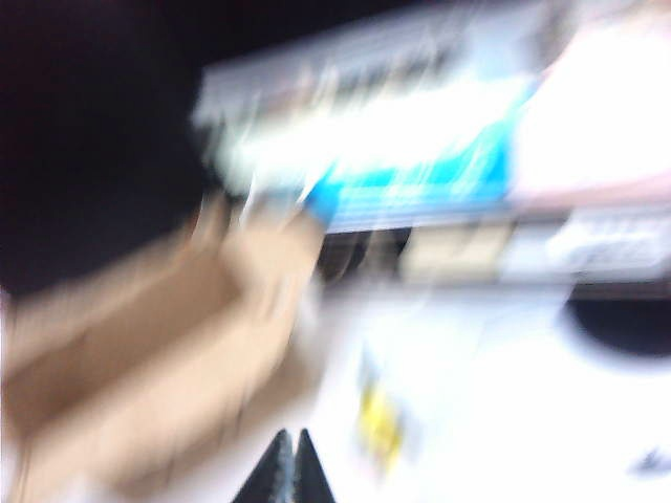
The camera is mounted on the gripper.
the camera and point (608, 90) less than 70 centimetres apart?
yes

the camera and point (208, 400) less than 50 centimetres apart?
yes

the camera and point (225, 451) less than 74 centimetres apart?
yes

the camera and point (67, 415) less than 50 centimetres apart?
yes

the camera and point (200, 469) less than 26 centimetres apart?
no

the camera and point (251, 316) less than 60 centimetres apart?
yes

